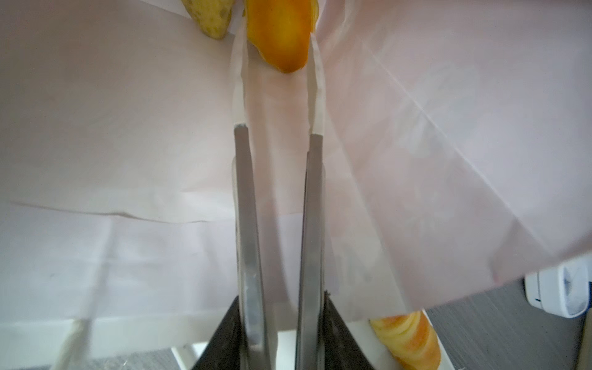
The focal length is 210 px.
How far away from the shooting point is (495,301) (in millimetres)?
308

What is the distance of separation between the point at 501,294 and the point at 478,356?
10.2 cm

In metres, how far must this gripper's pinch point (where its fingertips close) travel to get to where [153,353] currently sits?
0.125

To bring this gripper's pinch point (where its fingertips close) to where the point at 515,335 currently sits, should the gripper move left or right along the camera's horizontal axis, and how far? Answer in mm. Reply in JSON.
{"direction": "right", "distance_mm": 353}

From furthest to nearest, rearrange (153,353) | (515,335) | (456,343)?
(515,335)
(456,343)
(153,353)

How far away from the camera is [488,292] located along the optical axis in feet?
1.004

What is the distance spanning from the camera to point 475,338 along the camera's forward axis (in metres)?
0.280

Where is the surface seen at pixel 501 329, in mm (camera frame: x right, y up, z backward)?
(321, -194, -301)

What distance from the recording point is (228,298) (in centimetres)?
16.7

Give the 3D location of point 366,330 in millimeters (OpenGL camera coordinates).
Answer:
(89, -142, -219)

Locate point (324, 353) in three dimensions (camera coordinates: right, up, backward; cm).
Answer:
(1.4, -5.0, -6.6)

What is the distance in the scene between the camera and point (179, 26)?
203 mm

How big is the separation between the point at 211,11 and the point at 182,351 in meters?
0.267

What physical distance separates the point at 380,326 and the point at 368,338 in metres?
0.025

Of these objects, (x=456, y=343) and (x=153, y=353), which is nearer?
(x=153, y=353)

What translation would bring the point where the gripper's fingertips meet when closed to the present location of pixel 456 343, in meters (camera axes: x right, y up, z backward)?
(0.226, -0.138, -0.171)

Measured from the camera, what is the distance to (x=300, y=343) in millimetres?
69

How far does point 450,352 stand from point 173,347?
0.322 metres

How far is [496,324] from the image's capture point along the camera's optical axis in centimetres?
29.9

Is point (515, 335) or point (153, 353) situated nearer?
point (153, 353)

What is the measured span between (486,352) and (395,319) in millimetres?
210

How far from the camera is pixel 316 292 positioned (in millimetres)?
82

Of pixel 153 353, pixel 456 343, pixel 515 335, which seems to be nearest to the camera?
pixel 153 353

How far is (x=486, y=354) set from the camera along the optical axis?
282 mm

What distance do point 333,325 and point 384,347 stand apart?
21.6 cm
